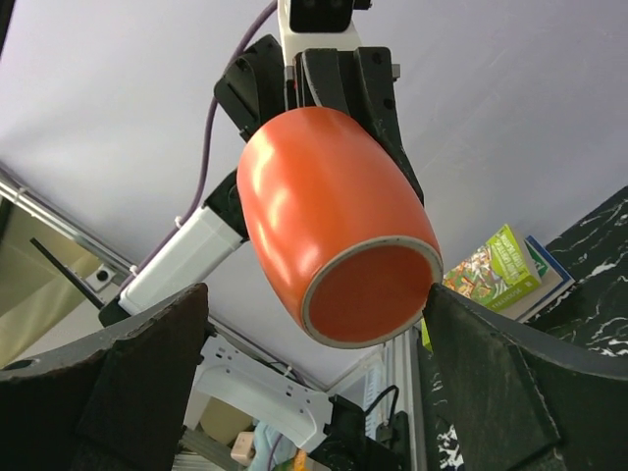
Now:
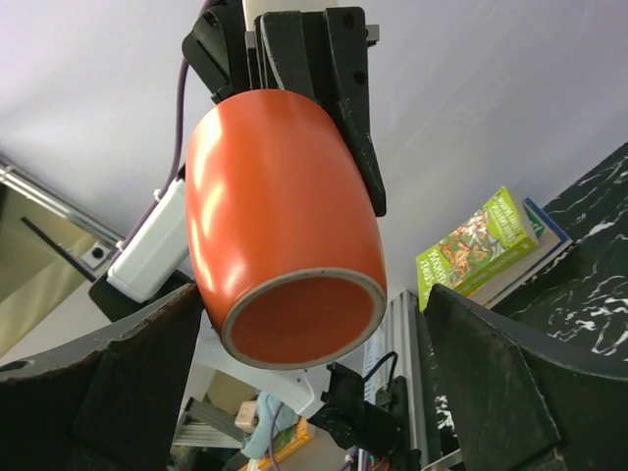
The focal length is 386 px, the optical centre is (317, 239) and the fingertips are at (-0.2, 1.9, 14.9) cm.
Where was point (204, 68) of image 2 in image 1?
[233, 107]
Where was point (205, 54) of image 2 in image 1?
[235, 95]
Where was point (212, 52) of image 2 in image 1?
[241, 93]
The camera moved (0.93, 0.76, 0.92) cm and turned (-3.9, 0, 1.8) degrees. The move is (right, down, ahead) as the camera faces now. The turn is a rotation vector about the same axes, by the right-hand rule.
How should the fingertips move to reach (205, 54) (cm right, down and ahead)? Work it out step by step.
Match in image 1: (235, 95)
Lens distortion: too large to triangulate
Estimated depth ≈ 29.5 cm
Right of the camera ≈ -8.7 cm
Down from the camera ≈ -14.3 cm
Offset = (right, down, depth) − fingertips = (-8.7, -14.3, 29.5) − (-0.2, 1.9, 14.9) = (-8.5, -16.2, 14.6) cm
If I closed now, would that point be between the fingertips? no
